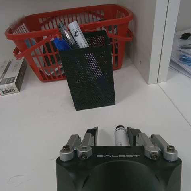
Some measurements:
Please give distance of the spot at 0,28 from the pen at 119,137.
44.4 cm.

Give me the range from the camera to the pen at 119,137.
19.7 cm.

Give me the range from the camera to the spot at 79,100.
26.4 cm.

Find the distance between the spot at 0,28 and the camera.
43.8 cm.

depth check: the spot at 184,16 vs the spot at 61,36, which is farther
The spot at 184,16.

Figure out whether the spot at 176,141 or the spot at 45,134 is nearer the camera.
The spot at 176,141.

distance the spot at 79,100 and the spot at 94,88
3.4 cm.

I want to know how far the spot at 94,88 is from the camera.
25.2 cm.

